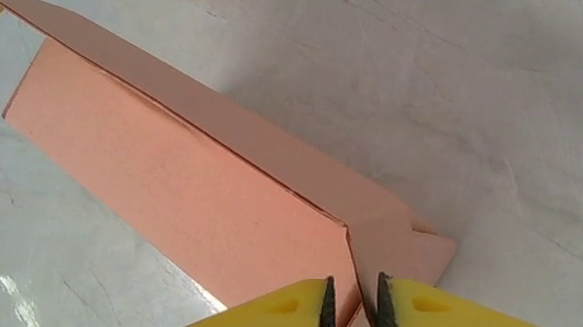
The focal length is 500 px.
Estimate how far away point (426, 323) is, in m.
0.071
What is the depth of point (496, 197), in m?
0.214
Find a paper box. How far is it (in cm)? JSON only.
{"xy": [256, 212], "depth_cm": 13.2}
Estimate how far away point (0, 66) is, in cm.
35.4
